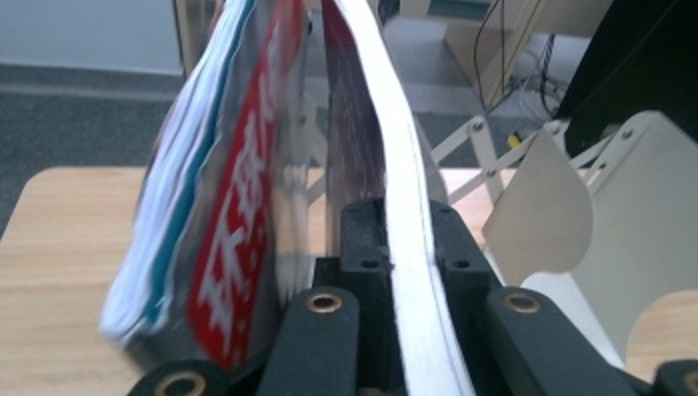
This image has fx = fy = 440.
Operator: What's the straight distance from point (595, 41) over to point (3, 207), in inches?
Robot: 70.3 inches
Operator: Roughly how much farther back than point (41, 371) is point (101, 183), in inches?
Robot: 4.8 inches
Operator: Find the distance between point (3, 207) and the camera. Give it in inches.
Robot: 44.4 inches
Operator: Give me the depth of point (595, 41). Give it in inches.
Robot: 54.5 inches
